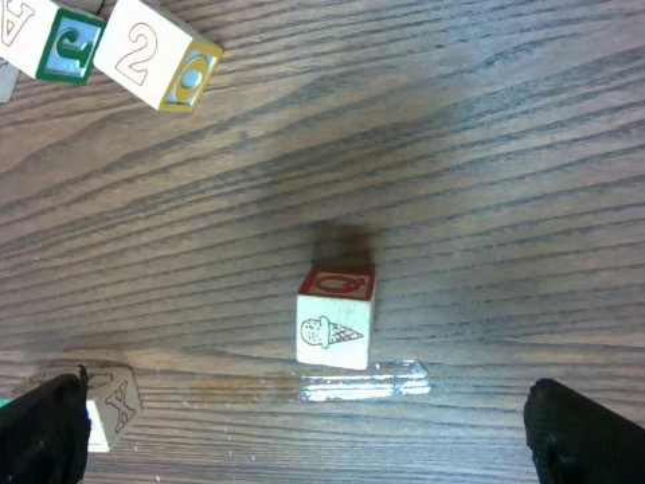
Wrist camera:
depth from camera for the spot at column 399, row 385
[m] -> ~0.207 m
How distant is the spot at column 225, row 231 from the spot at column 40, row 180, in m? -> ~0.099 m
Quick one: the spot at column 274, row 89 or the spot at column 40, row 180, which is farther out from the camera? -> The spot at column 40, row 180
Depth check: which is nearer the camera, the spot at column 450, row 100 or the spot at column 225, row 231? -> The spot at column 450, row 100
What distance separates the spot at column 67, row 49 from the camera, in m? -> ~0.173 m
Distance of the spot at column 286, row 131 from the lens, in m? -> ~0.184 m
